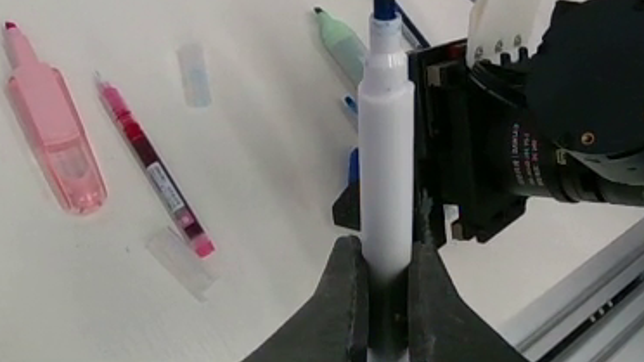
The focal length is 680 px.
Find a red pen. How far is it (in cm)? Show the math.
Location: (128, 125)
Opposite edges: (97, 76), (207, 255)
Span in pixels = sqrt((207 - 97)^2 + (255 - 76)^2) = 210 px
Real span ≈ 12.2 cm
Distance = focal length * real span / span in pixels = 680 * 12.2 / 210 = 39.5 cm
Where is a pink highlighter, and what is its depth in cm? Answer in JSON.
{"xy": [44, 104], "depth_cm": 35.6}
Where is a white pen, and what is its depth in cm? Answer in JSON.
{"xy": [386, 94], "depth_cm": 10.3}
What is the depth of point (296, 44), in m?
0.457
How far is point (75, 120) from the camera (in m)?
0.364
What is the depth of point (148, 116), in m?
0.389
